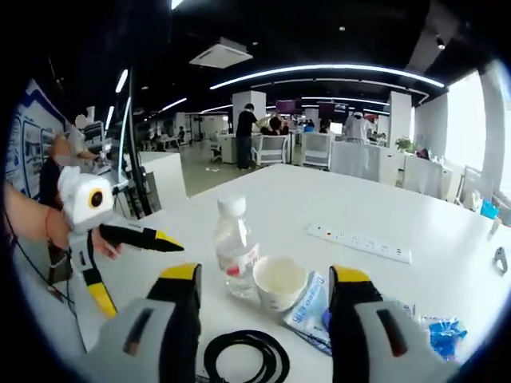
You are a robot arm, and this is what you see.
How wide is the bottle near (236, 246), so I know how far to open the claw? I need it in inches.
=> approximately 2.2 inches
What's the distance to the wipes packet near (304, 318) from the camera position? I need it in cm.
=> approximately 19.0 centimeters
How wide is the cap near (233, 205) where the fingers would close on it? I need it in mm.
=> approximately 31 millimeters
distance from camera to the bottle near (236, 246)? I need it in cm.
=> approximately 19.2 centimeters
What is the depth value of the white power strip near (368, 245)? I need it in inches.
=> approximately 13.3 inches
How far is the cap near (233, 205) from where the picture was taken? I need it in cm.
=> approximately 18.4 centimeters
